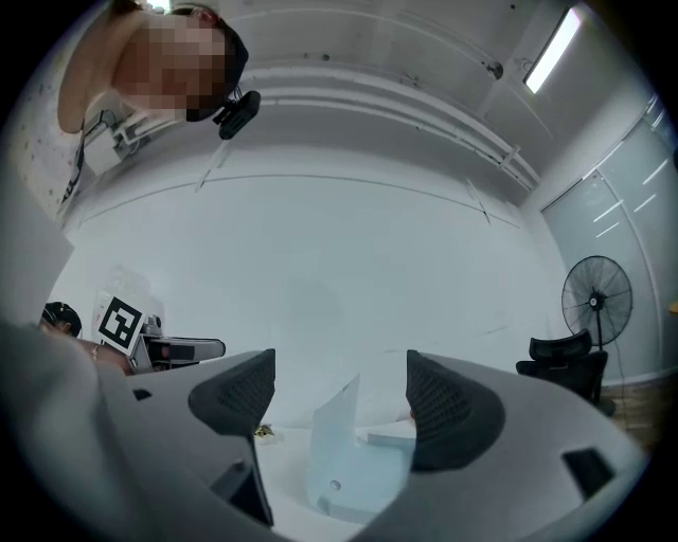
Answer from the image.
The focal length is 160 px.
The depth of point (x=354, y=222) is 0.89 metres.
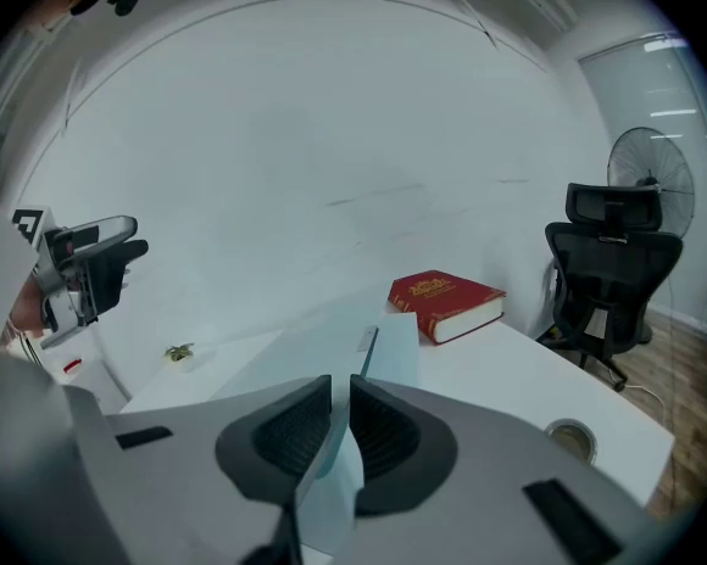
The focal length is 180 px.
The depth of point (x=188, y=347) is 0.36 metres.
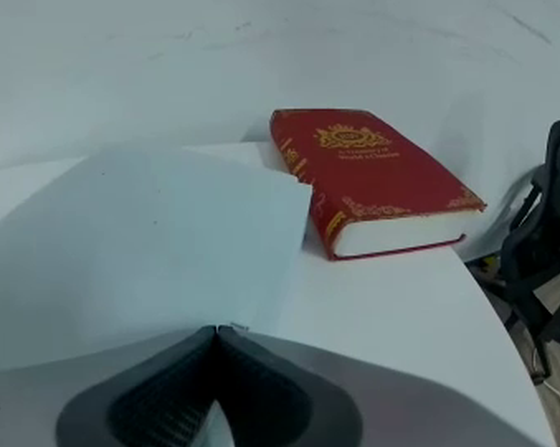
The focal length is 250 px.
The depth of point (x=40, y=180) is 0.28 metres.
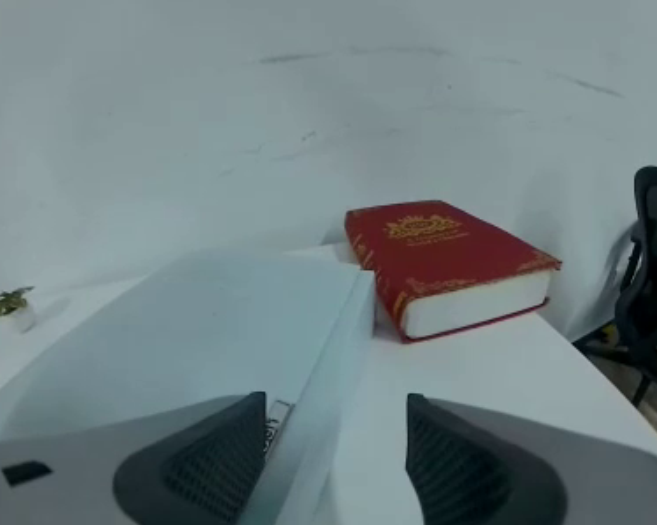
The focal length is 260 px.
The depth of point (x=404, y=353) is 0.21 metres.
